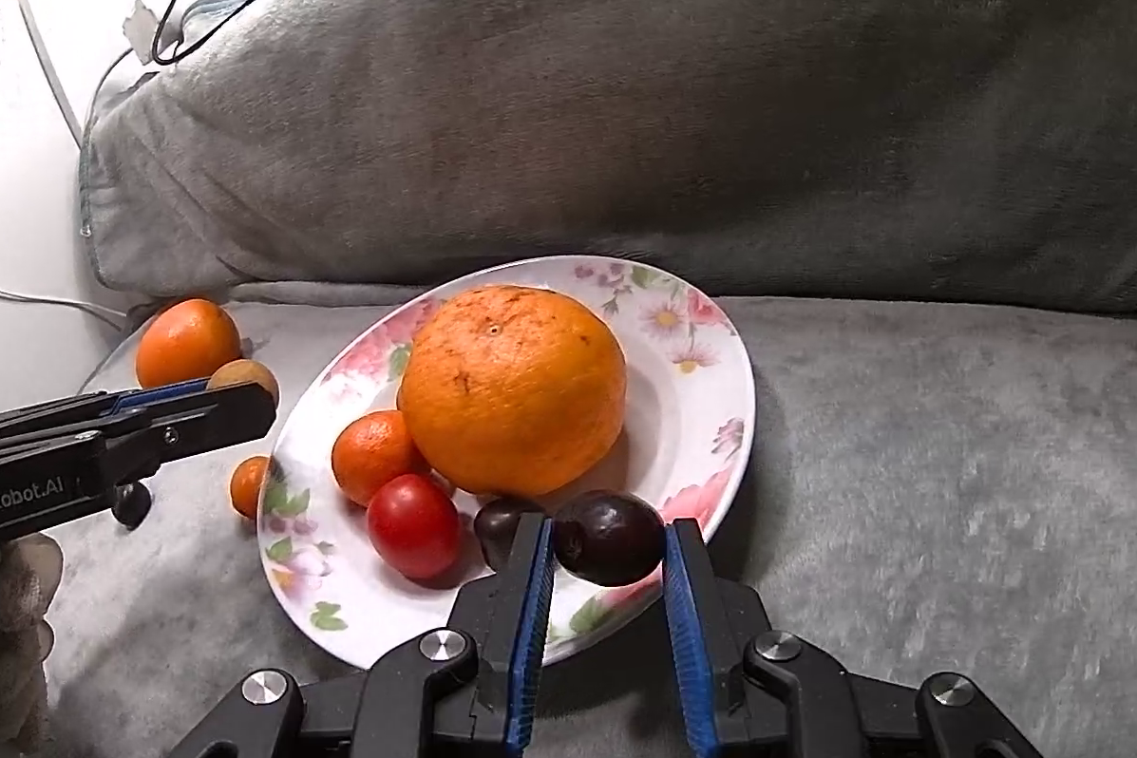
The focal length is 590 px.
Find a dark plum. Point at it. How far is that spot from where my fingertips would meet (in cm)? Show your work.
Where the fingertips would meet: pixel (607, 546), depth ≈ 12.9 cm
Dark plum: pixel (610, 539), depth ≈ 11.3 cm
Ahead = object depth - fingertip depth = 11.3 - 12.9 = -1.6 cm
Right of the fingertips ≈ 0.0 cm
Down from the fingertips ≈ -0.6 cm
Straight-line distance = √(ahead² + right² + down²) = √((-1.6)² + 0.0² + (-0.6)²) = 1.7 cm
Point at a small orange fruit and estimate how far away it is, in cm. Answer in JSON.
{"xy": [194, 337], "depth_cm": 28.3}
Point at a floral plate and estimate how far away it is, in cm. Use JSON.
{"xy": [679, 452], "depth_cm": 17.6}
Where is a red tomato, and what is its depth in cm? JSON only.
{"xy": [409, 517], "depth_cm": 16.6}
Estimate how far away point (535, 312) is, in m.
0.17
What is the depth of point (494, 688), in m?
0.07
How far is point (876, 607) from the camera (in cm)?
14.0
